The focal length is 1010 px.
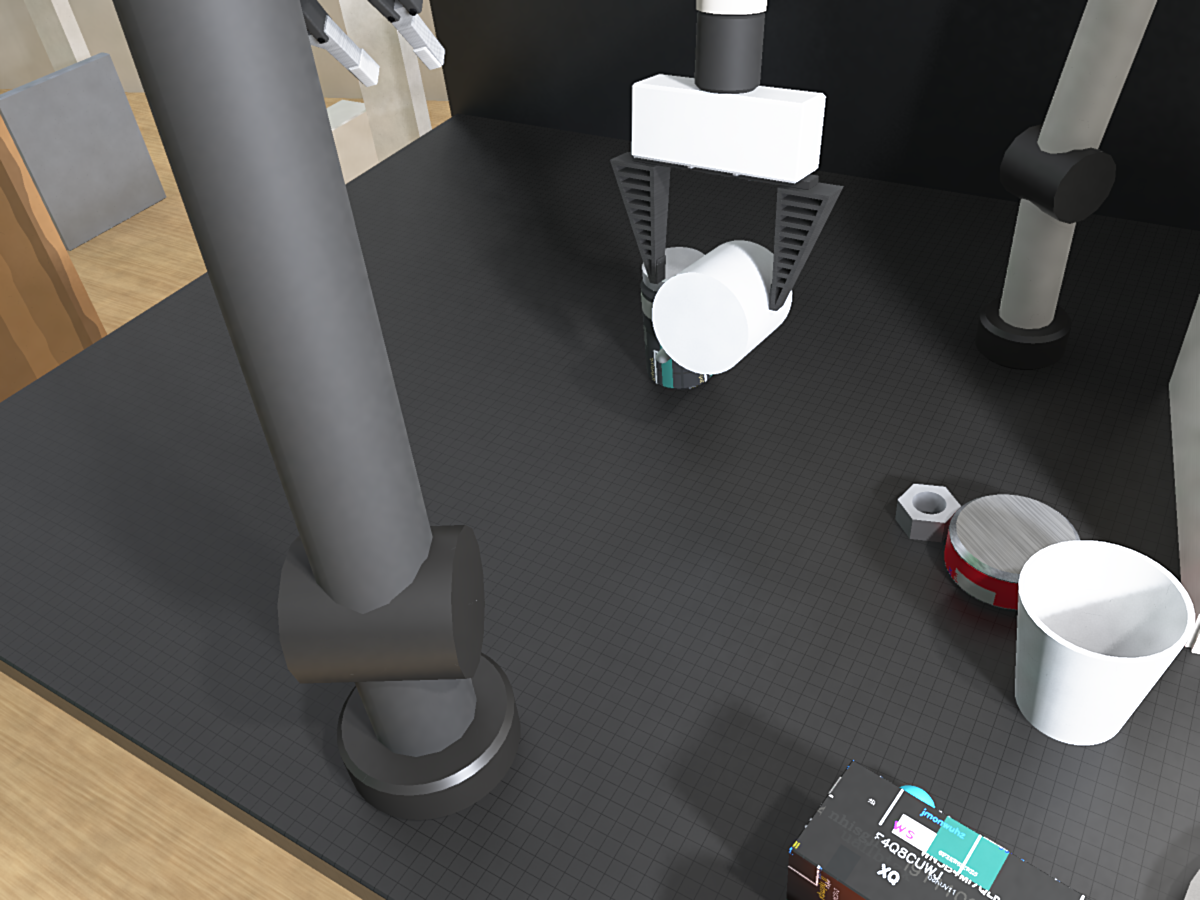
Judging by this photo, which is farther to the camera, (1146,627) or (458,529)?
(1146,627)

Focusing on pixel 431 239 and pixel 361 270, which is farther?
pixel 431 239

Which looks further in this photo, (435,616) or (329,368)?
(435,616)

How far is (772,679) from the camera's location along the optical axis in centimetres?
65.7

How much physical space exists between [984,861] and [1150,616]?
200 mm

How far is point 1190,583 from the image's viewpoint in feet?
2.173

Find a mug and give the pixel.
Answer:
(717, 308)

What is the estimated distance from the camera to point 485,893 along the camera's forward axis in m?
0.565

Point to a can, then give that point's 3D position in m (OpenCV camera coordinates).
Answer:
(1000, 544), at (0.271, 0.064, 0.682)

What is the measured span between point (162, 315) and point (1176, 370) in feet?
3.236

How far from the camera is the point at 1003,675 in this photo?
643mm

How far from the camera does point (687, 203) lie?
117.6cm

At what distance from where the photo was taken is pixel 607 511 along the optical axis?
0.792 metres

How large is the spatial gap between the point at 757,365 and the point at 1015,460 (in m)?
0.239

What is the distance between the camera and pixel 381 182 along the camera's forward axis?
1.297 metres

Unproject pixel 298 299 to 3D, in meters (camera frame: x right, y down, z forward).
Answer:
(-0.123, -0.062, 0.412)

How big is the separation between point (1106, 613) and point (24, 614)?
2.498 feet

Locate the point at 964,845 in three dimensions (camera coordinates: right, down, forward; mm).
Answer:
(177, 192, 487)

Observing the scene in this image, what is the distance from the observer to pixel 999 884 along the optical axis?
1.546ft
